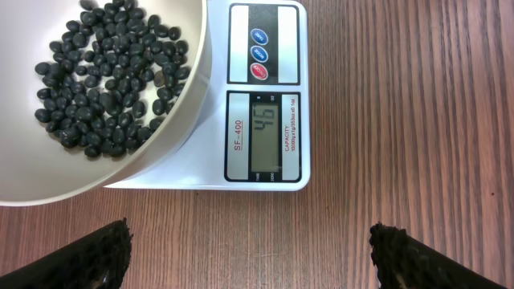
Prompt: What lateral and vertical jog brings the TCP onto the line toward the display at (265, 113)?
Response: right: 0.2 inches, up: 0.3 inches

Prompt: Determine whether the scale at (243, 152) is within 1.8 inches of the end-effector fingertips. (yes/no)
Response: no

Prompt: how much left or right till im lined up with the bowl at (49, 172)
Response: left: 5.1 inches

